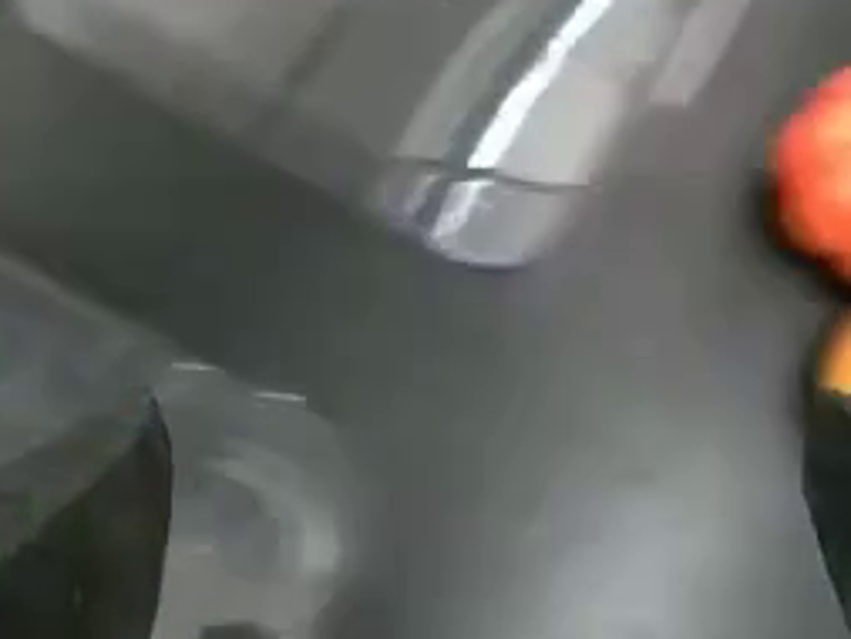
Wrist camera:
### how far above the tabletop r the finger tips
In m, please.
I'd estimate 0.262 m.

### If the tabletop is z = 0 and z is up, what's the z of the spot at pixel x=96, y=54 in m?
Its height is 0.000 m.

